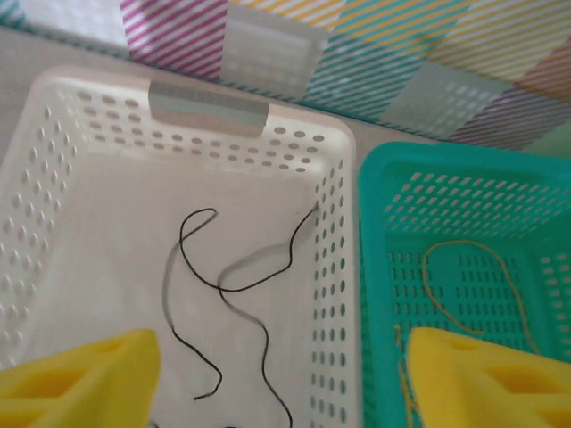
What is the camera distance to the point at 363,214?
21.0 cm

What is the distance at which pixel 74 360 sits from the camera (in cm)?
7.3

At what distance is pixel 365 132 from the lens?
0.37m

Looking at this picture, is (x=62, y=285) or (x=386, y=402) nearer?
(x=386, y=402)

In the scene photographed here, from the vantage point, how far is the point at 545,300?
0.33m

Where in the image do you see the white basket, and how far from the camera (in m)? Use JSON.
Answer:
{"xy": [335, 223], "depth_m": 0.253}

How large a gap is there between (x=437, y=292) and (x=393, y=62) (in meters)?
0.21

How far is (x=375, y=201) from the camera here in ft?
0.70

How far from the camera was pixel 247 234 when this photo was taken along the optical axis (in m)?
0.29

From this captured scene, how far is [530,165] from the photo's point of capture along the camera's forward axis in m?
0.25

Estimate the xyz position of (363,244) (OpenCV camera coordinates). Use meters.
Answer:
(0.048, 0.017, 0.205)

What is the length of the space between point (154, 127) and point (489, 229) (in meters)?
0.30

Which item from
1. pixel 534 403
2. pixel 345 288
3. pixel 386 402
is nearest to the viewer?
pixel 534 403

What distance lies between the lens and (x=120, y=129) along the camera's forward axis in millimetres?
259

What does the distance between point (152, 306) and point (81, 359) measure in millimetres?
194

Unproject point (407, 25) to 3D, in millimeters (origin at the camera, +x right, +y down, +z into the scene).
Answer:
(101, -151, 276)

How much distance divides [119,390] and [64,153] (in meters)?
0.22

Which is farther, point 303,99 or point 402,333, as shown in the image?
point 303,99
